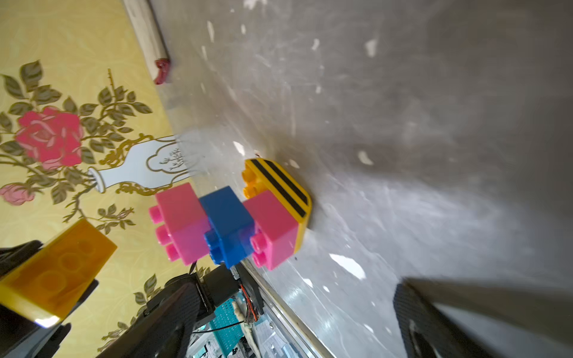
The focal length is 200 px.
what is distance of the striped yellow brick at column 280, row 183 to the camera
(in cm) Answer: 13.1 centimeters
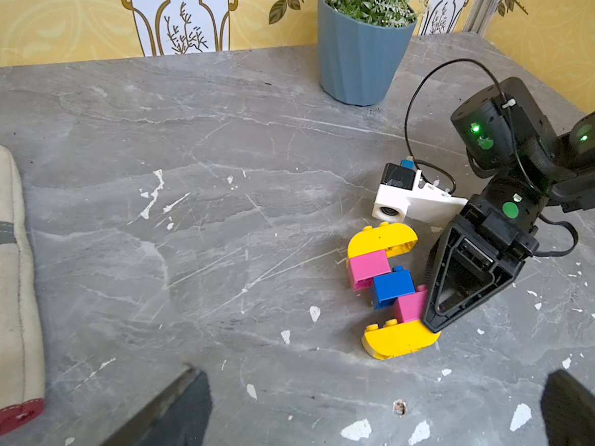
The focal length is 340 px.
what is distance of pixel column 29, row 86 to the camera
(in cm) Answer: 45.5 centimeters
